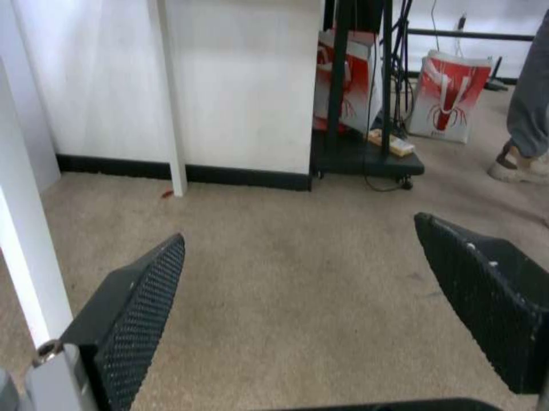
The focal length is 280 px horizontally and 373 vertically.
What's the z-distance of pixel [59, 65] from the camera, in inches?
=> roughly 34.0 inches
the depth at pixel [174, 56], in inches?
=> roughly 33.0 inches
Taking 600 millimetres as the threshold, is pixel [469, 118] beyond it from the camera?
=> yes
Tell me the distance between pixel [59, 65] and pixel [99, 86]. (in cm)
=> roughly 12.8 centimetres
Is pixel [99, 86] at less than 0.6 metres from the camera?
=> no
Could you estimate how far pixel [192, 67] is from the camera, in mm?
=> roughly 847 millimetres
